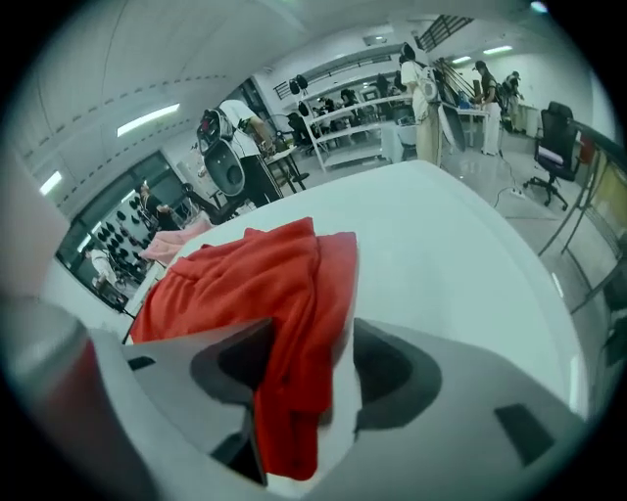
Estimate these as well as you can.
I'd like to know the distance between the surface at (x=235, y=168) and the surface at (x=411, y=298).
1335 millimeters
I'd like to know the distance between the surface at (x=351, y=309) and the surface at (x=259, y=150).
1530 millimeters
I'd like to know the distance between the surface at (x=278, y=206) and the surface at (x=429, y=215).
288 millimeters
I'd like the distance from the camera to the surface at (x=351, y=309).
119 millimeters
